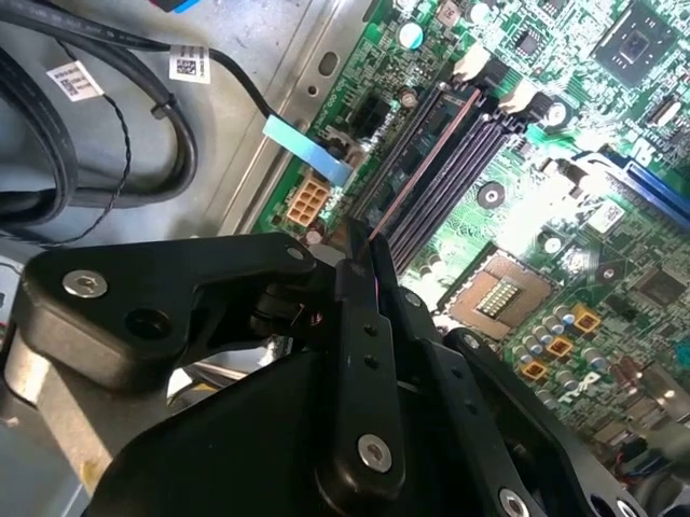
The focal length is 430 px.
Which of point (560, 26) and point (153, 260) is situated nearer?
point (153, 260)

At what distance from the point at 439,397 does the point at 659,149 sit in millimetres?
161

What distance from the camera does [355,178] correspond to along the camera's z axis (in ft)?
0.566

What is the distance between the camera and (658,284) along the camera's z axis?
0.205 metres

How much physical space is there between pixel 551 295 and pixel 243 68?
0.174 metres

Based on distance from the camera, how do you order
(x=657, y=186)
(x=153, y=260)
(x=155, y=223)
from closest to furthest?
(x=153, y=260) → (x=657, y=186) → (x=155, y=223)

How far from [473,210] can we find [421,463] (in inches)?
5.26

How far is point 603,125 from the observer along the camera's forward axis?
0.555 feet

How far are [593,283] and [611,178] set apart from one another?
0.055m

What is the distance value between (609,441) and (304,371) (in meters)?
0.252

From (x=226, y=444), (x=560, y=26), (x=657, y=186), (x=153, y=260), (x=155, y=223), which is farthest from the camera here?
(x=155, y=223)

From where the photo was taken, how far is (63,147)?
152 millimetres

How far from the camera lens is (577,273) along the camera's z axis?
202 millimetres

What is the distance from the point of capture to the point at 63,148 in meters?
0.152

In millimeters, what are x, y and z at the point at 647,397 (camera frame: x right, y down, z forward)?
(170, 79, 237)

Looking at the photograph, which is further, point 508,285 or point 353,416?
point 508,285

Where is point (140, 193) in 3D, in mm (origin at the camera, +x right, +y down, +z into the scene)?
(-88, -28, 184)

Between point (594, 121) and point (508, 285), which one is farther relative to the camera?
point (508, 285)

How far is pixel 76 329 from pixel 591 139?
0.187m

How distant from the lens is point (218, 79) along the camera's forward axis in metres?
0.169

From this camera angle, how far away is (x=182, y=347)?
6.9cm

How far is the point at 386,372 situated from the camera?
0.268ft

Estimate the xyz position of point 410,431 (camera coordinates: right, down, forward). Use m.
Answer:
(0.012, 0.032, 0.079)
